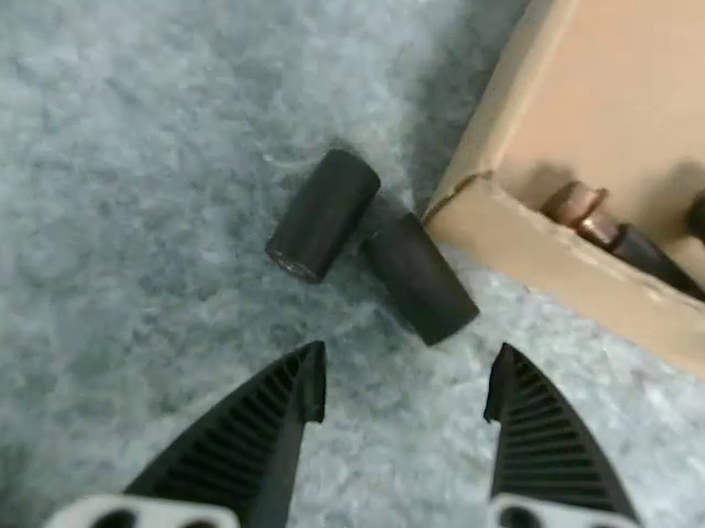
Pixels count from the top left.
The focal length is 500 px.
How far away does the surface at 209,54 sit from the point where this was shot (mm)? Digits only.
149
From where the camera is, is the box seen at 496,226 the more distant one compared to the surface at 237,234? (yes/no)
no
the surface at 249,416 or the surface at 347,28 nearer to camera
surface at 249,416
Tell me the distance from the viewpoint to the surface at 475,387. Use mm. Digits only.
143
